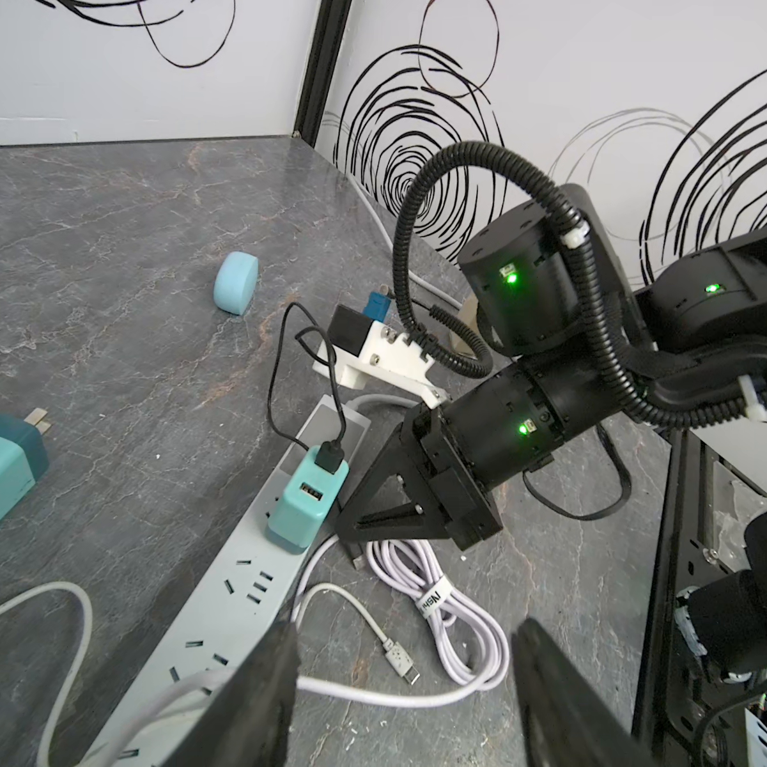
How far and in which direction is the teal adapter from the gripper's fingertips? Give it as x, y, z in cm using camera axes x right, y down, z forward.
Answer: -5.1, 0.6, 12.8
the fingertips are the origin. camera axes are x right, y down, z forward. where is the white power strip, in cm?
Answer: -9.4, 4.7, 13.2
